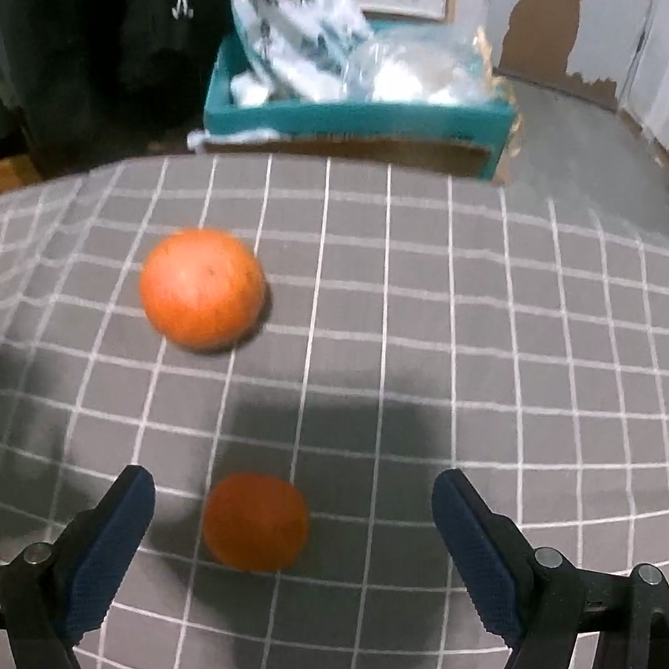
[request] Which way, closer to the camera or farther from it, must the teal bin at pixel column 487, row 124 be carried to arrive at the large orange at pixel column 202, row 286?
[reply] Closer.
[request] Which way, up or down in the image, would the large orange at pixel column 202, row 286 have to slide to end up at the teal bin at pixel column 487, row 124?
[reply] Up.
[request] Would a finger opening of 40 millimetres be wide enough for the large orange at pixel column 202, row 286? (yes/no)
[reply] No.
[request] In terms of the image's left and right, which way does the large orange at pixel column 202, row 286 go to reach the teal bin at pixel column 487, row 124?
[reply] Right.
